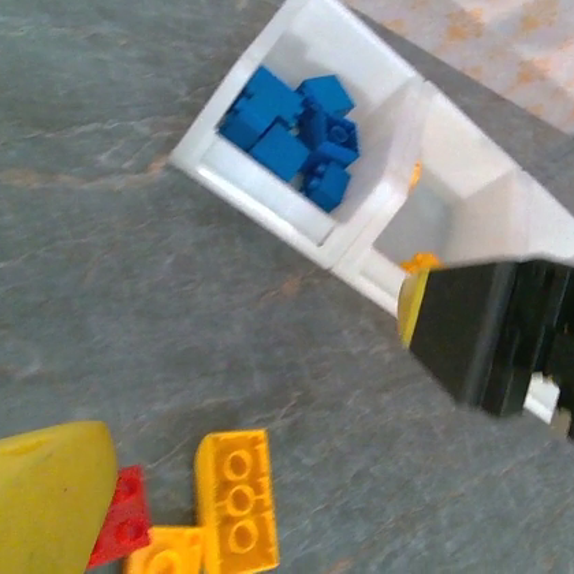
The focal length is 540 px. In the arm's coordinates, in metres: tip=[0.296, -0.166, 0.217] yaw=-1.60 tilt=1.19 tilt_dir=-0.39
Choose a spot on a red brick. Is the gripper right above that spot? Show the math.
Red brick: pixel (120, 520)
Spot straight below the gripper: (58, 540)
Offset right in the picture ~ 0.011 m
Offset up in the picture ~ 0.004 m
Picture right, in the arm's axes = (cos(yaw), sin(yaw)) = (cos(-1.60), sin(-1.60)) = (-0.029, -1.000)
Picture up, in the arm's axes = (-sin(yaw), cos(yaw)) = (1.000, -0.029)
Move = offset right * picture right + offset up * picture up = 0.011 * (-0.029, -1.000) + 0.004 * (1.000, -0.029) = (0.004, -0.011) m
Goal = tip + move = (0.296, -0.166) + (0.004, -0.011) = (0.300, -0.177) m
Length of the move = sqrt(0.004**2 + (-0.011)**2) = 0.012 m
Lined up (within 0.02 m)? 0.012 < 0.02, so yes
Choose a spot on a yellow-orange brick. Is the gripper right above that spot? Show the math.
Yellow-orange brick: pixel (238, 492)
Spot straight below the gripper: (58, 540)
Offset right in the picture ~ 0.070 m
Offset up in the picture ~ 0.024 m
Picture right, in the arm's axes = (cos(yaw), sin(yaw)) = (cos(-1.60), sin(-1.60)) = (-0.029, -1.000)
Picture up, in the arm's axes = (-sin(yaw), cos(yaw)) = (1.000, -0.029)
Move = offset right * picture right + offset up * picture up = 0.070 * (-0.029, -1.000) + 0.024 * (1.000, -0.029) = (0.022, -0.071) m
Goal = tip + move = (0.296, -0.166) + (0.022, -0.071) = (0.318, -0.237) m
Length of the move = sqrt(0.022**2 + (-0.071)**2) = 0.074 m
Lined up (within 0.02 m)? 0.074 >= 0.02, so no
